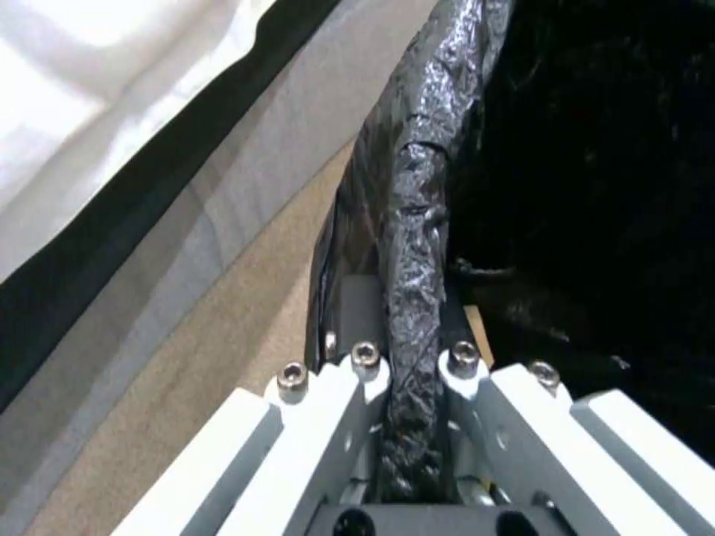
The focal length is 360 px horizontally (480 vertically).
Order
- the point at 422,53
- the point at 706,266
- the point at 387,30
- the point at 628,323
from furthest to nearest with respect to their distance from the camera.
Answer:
the point at 387,30
the point at 628,323
the point at 706,266
the point at 422,53

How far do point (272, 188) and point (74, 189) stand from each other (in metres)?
0.335

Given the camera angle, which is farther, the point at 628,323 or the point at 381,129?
the point at 628,323

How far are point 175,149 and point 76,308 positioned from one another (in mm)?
129

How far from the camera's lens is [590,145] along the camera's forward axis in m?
0.192

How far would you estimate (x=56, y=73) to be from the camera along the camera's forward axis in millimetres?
188

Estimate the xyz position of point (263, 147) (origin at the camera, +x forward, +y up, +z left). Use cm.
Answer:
(50.1, 12.3, 12.9)

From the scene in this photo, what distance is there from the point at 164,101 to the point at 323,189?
14.32 inches

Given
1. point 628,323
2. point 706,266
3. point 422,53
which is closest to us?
point 422,53

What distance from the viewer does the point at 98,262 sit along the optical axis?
0.295m

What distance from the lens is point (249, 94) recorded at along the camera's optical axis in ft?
1.340

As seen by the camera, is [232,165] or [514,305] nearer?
[514,305]

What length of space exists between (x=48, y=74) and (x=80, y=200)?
6.9 cm

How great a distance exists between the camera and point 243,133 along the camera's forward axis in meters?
0.460

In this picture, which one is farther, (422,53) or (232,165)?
(232,165)

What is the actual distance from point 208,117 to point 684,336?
0.391 metres

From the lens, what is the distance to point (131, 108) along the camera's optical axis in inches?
9.38

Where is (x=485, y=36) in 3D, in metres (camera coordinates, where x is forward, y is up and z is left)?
(0.106, 0.050, -0.038)

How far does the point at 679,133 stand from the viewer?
6.77 inches

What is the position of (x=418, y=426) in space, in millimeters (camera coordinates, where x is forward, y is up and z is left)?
(84, -28, -14)

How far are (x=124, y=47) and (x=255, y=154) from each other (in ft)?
0.917

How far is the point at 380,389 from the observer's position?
0.086 meters

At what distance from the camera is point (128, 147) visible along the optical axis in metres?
0.252
